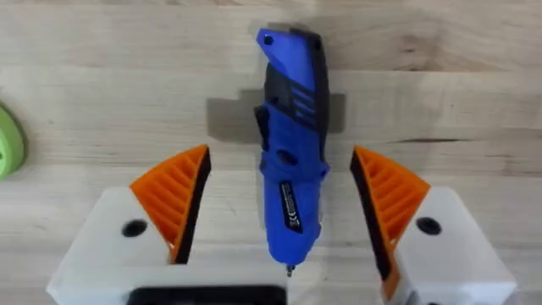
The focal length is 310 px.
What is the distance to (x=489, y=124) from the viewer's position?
0.258 meters

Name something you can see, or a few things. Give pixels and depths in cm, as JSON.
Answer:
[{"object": "green disc", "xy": [8, 139], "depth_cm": 25.8}, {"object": "blue screwdriver", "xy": [290, 152], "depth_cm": 22.9}, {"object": "wooden bench", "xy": [440, 93], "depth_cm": 24.9}]

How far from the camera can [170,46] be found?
242 millimetres

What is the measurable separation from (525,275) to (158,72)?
0.414 m

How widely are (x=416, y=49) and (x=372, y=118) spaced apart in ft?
0.201

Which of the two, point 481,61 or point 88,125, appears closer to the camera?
point 481,61

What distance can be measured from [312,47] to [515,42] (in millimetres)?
158

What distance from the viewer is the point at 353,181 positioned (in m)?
0.285

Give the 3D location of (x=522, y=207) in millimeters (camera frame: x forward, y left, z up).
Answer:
(290, -232, -55)

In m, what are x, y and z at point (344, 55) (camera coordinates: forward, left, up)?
(0.240, -0.054, 0.072)

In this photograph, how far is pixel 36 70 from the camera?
253 mm

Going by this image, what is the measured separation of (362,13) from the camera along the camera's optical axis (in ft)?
0.747

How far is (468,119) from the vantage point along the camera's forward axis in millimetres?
257

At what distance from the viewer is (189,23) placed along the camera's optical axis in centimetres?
23.5

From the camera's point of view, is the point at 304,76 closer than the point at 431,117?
Yes

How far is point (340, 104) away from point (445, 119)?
0.089 m

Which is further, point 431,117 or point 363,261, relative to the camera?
point 363,261

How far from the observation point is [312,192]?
24.4 centimetres
